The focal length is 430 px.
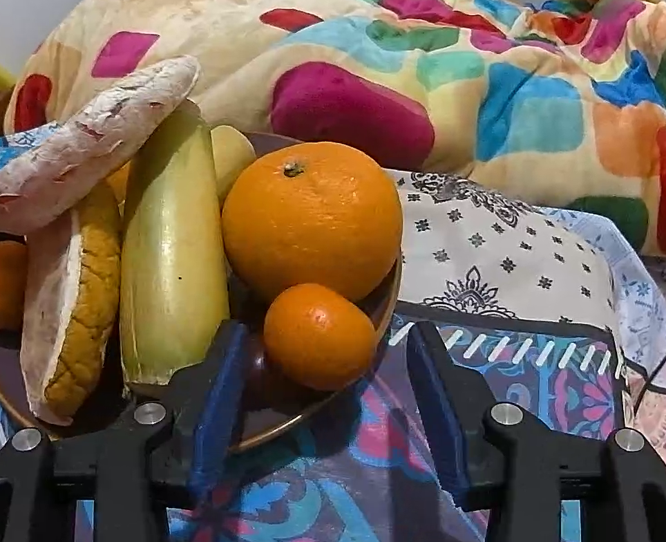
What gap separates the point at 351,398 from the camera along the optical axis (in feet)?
0.49

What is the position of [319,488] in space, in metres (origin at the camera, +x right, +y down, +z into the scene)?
(-0.004, 0.071, 0.126)

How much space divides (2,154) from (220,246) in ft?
0.90

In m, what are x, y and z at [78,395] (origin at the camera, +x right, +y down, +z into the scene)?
(-0.073, 0.038, 0.104)

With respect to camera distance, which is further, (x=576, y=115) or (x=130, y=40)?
(x=130, y=40)

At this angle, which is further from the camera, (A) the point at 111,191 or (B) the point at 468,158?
(B) the point at 468,158

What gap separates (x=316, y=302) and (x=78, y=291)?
0.07 m

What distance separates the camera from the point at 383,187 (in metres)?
0.14

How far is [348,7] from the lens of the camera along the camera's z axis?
1.927 feet

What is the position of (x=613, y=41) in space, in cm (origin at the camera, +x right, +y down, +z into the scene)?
(45.9, -35.5, 50.4)

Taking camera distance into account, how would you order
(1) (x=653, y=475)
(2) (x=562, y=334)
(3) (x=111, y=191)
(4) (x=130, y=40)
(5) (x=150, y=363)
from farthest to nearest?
(4) (x=130, y=40)
(2) (x=562, y=334)
(3) (x=111, y=191)
(5) (x=150, y=363)
(1) (x=653, y=475)

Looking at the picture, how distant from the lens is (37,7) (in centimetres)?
99.6

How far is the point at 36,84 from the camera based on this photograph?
1.669 feet

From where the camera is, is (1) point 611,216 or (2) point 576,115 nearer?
(1) point 611,216

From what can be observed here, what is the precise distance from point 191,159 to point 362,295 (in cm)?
7.7

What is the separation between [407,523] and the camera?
118mm

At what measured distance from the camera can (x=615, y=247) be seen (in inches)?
12.62

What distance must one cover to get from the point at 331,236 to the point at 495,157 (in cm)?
31.5

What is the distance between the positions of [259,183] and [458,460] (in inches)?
4.16

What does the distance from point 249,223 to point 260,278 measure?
1.8 centimetres

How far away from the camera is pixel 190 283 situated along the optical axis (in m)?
0.12

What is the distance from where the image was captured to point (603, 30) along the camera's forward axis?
52.8cm

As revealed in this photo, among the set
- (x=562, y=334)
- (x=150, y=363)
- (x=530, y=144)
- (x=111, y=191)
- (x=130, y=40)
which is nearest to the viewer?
(x=150, y=363)
